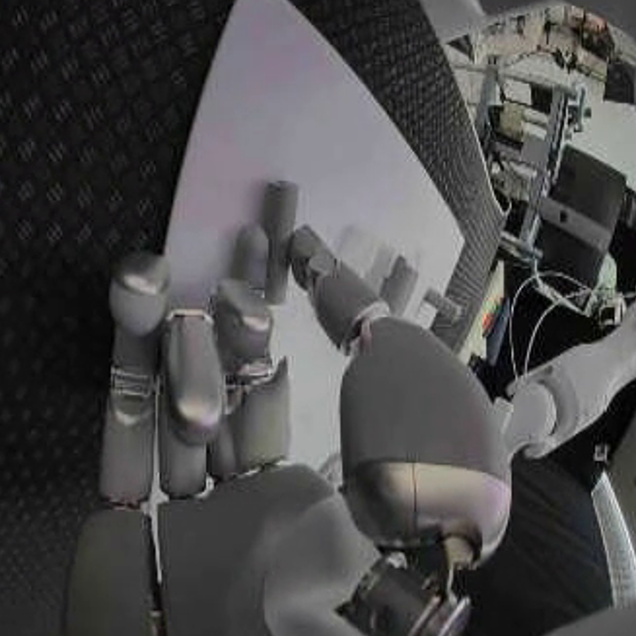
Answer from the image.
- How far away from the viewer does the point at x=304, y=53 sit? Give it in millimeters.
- 100 millimeters
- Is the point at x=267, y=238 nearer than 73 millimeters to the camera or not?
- no
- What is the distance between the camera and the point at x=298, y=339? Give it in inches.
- 6.9 inches
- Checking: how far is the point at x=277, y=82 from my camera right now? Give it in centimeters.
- 9.8 centimeters
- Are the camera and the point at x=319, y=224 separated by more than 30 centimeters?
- no
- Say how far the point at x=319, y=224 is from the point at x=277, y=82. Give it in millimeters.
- 68 millimeters
